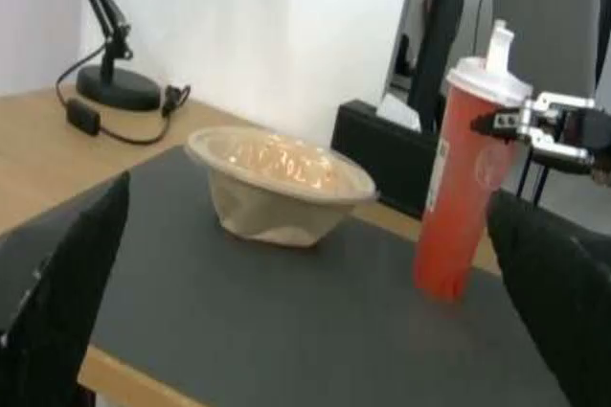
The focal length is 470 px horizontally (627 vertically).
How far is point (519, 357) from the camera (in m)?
0.47
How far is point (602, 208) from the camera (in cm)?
262.4
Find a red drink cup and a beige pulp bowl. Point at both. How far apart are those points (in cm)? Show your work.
Red drink cup: pixel (470, 162), depth ≈ 47.3 cm
Beige pulp bowl: pixel (282, 191), depth ≈ 45.2 cm
Offset across the image ≈ 19.3 cm
Depth offset = 47.3 - 45.2 = 2.1 cm
Total distance = √(offset across the image² + depth offset²) = √(19.3² + 2.1²) = 19.4 cm
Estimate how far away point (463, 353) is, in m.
0.45
